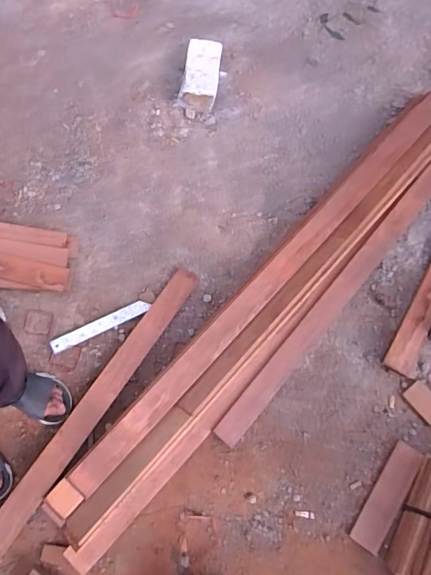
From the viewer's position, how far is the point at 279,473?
1.080m

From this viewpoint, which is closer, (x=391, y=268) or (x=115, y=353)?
(x=115, y=353)

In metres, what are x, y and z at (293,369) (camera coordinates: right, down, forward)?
(0.186, 0.210, 1.158)

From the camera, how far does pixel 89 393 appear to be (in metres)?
1.032

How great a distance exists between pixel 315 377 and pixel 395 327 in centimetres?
27.1

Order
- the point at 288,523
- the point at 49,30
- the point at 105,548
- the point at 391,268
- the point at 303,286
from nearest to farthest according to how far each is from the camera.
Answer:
the point at 105,548, the point at 288,523, the point at 303,286, the point at 391,268, the point at 49,30

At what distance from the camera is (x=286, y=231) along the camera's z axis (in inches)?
51.28

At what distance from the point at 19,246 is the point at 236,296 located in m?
0.583

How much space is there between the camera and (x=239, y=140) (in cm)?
139.8

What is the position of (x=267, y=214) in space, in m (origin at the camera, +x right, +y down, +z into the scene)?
(0.140, -0.214, 1.318)

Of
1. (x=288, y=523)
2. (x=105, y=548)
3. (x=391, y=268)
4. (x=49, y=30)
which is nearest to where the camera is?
(x=105, y=548)

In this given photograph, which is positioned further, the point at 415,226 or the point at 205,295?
the point at 415,226

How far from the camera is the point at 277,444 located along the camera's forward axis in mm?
1103

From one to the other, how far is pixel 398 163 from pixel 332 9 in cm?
68.3

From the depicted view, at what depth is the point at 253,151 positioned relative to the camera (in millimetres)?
1392

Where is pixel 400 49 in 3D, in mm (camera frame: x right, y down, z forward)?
(610, -812, 1623)

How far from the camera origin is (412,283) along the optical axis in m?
1.298

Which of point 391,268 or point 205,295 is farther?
point 391,268

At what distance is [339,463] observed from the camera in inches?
44.06

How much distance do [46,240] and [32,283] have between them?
12.1 cm

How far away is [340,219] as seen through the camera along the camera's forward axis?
4.234 ft

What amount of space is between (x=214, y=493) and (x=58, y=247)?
0.729 m

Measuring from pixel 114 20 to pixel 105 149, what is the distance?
541mm
